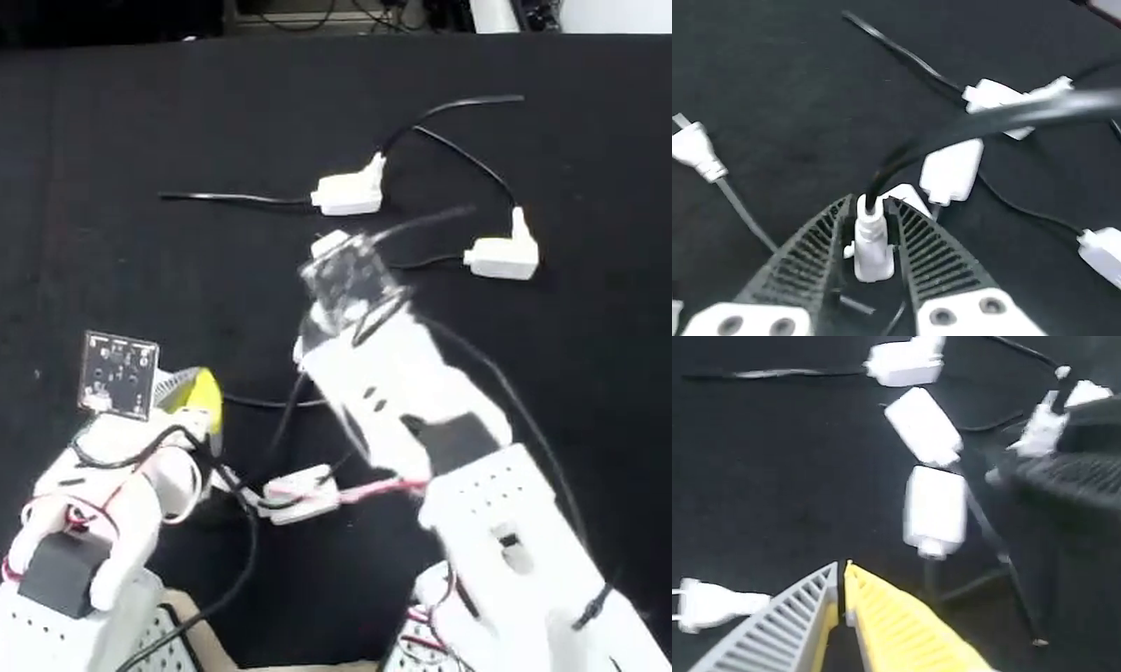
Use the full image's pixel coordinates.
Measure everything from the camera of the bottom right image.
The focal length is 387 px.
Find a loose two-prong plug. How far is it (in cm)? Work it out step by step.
Pixel: (702, 605)
Edges: (701, 629), (711, 584)
Apparent span = sqrt((711 - 701)^2 + (629 - 584)^2) = 46 px
Real span: about 2.1 cm
Depth = focal length * real span / apparent span = 387 * 2.1 / 46 = 17.7 cm
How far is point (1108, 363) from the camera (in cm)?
37.5
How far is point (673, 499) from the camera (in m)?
0.223
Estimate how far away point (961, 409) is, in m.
0.305
